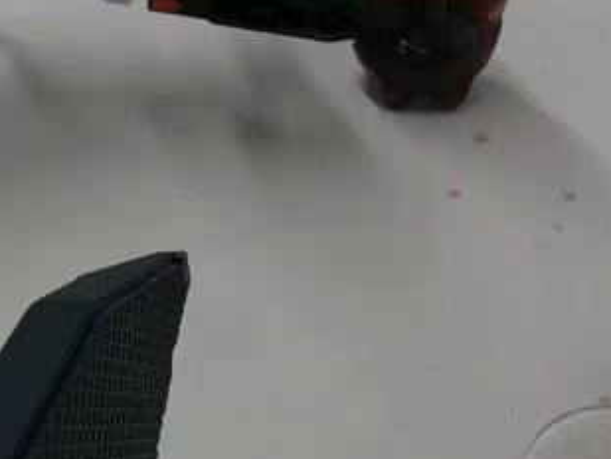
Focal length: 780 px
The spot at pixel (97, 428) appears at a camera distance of 2.9 inches.
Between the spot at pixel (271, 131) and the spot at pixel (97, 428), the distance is 10.7 inches.
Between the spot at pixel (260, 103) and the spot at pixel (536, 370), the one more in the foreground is the spot at pixel (536, 370).
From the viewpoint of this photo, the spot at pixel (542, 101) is 14.0 inches away.
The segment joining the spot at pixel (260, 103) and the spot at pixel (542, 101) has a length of 5.2 inches.
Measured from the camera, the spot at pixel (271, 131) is 13.3 inches away.
